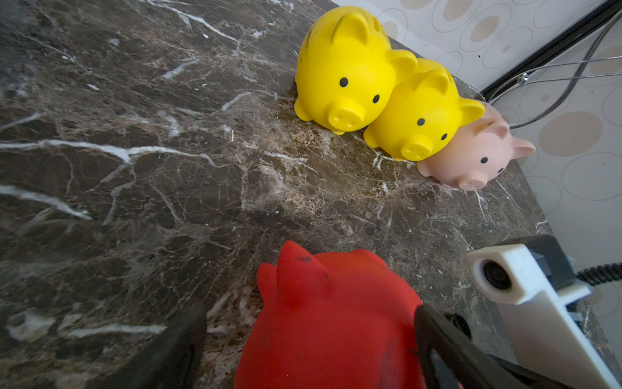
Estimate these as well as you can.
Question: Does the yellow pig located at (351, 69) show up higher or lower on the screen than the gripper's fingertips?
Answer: The yellow pig located at (351, 69) is higher in the picture.

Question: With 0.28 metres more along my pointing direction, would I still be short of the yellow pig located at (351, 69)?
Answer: no

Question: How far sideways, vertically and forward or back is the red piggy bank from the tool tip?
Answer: Along the gripper's own axes, the red piggy bank is offset from the fingertips by 0.019 metres right, 0.002 metres down and 0.014 metres back.

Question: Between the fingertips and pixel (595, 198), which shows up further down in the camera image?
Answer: In the camera image, the fingertips appear further down.

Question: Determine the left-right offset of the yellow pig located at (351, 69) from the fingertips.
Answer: Seen from the wrist camera, the yellow pig located at (351, 69) is offset from the fingertips by 0.037 metres right.

